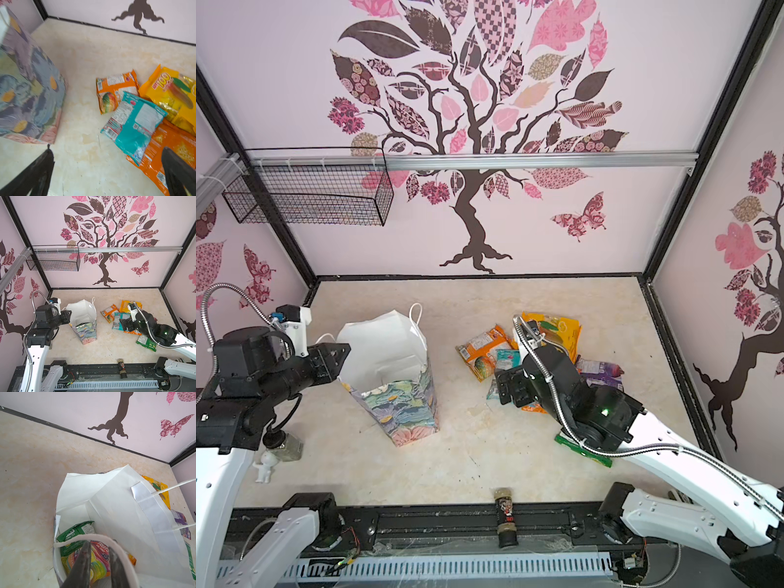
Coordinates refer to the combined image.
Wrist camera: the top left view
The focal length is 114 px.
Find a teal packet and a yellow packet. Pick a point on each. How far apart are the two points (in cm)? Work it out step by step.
Teal packet: pixel (134, 122), depth ≈ 31.2 cm
Yellow packet: pixel (178, 98), depth ≈ 31.5 cm
Difference across the image ≈ 13.8 cm
Depth difference = 31.5 − 31.2 = 0.3 cm
Distance = √(difference across the image² + depth difference²) = √(13.8² + 0.3²) = 13.8 cm
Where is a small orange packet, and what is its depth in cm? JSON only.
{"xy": [114, 91], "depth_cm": 38.0}
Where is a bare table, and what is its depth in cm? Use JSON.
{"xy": [86, 101], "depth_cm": 40.5}
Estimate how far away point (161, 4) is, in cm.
46.9
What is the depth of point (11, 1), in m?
0.58
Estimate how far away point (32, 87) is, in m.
0.24
